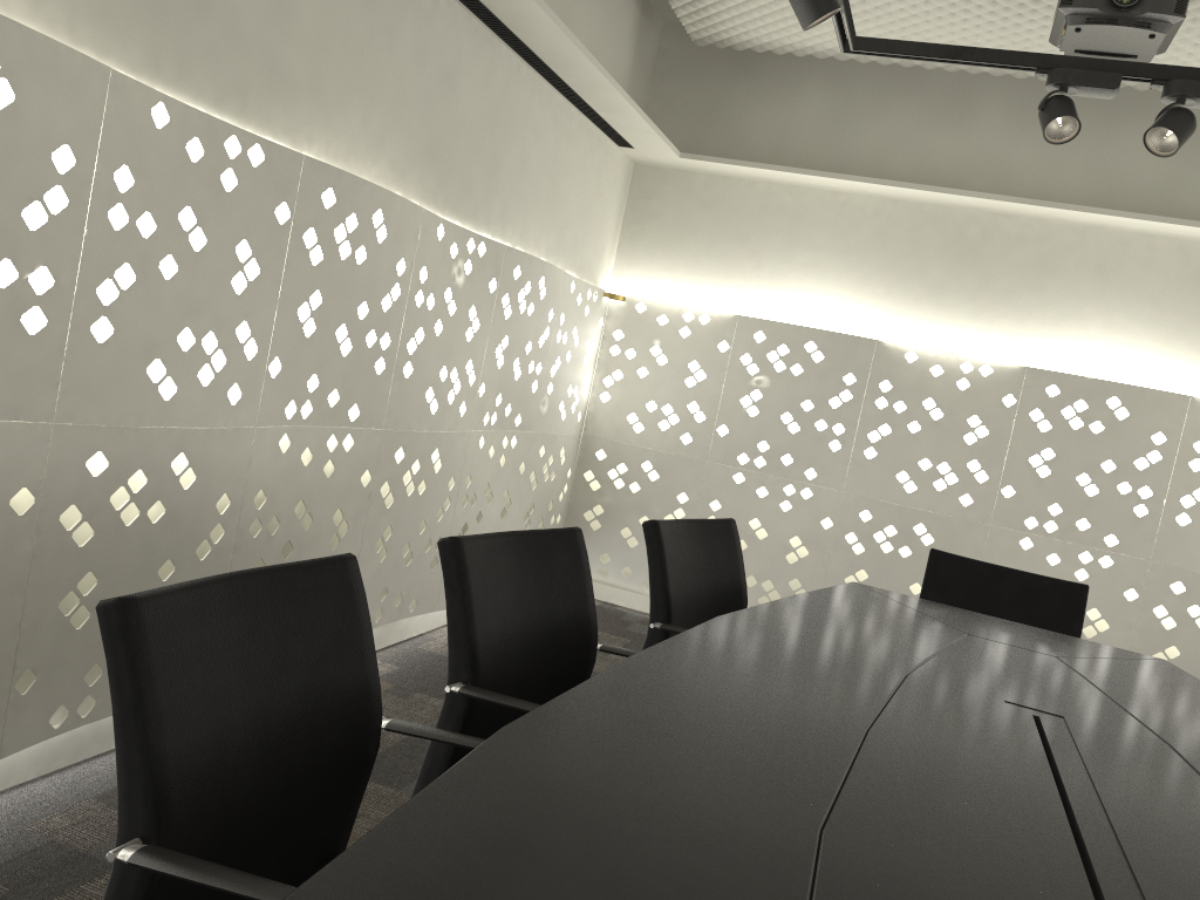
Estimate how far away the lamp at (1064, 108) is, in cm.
272.3
